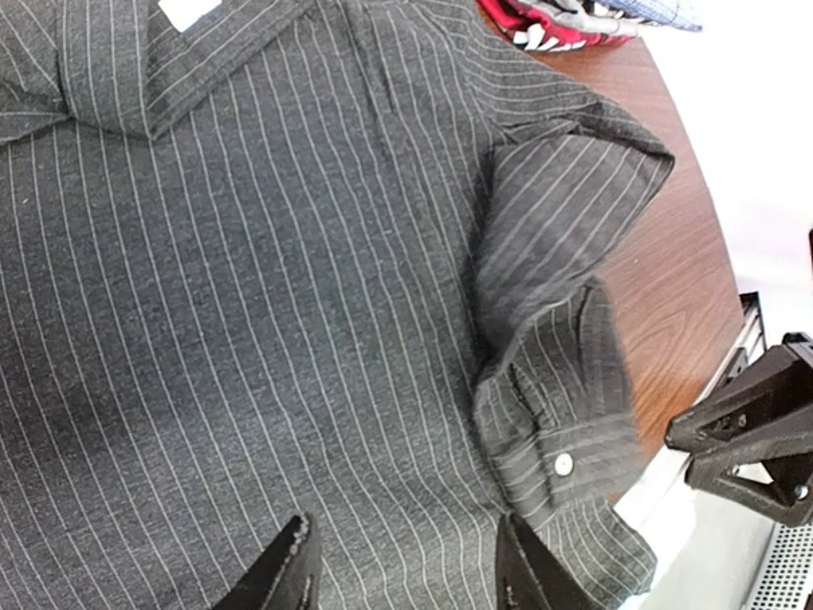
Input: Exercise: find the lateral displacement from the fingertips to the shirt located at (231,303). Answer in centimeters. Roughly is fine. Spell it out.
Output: Left: eight centimetres
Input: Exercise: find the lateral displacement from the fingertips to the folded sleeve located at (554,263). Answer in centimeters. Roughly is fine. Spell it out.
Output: Right: eight centimetres
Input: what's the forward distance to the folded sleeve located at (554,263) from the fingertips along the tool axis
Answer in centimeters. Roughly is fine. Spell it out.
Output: Sixteen centimetres
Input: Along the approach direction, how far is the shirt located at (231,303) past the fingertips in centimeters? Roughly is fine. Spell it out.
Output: Eleven centimetres
